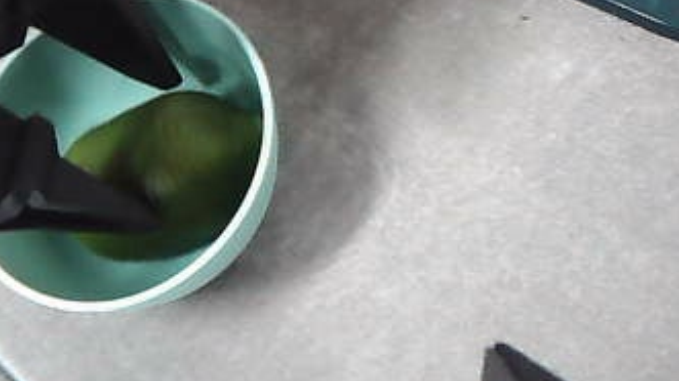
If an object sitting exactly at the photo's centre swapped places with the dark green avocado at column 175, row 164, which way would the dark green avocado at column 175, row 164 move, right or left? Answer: Right
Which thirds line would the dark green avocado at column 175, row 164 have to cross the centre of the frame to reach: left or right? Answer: Right
